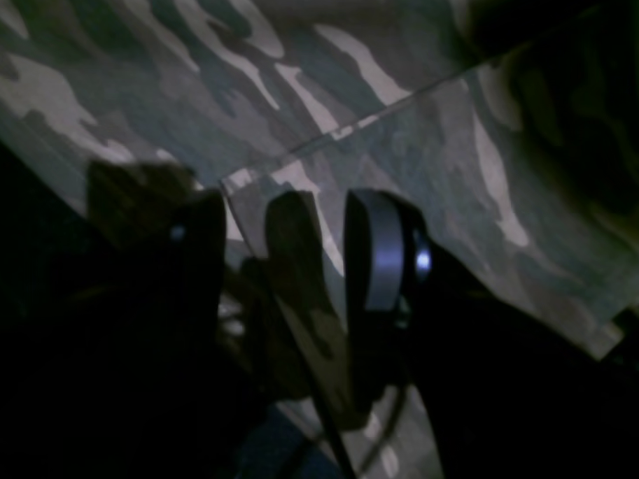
estimated depth of the t-shirt at [230, 74] ... 156 millimetres
camera range to the point at [620, 254] ... 160 millimetres
the point at [304, 144] distance from viewpoint ... 159 millimetres
the point at [276, 446] depth value ... 158 millimetres
